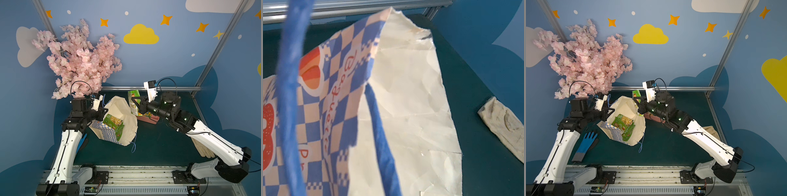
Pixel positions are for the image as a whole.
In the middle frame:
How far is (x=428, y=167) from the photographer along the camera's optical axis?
242 mm

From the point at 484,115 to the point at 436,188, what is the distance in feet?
1.531

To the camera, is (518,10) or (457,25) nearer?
(518,10)

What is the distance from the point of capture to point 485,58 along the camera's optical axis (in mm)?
806

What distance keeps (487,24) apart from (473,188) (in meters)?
0.502

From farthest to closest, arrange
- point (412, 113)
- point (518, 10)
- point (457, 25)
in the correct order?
point (457, 25)
point (518, 10)
point (412, 113)

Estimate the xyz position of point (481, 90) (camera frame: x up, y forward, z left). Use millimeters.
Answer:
(20, 746, -268)

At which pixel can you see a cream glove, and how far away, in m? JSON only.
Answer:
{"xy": [517, 139], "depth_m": 0.684}

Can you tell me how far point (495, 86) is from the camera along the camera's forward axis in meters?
0.811

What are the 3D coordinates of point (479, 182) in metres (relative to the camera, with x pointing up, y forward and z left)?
(-0.186, 0.542, -0.193)

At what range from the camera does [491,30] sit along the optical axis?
2.517 feet

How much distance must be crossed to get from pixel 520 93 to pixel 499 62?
112 mm

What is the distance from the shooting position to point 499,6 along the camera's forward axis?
2.405ft

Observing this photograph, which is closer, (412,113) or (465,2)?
(412,113)

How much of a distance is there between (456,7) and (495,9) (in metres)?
0.127

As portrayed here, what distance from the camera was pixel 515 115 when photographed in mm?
795

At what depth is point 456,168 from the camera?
0.839 ft

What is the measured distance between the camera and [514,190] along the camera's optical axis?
0.583m
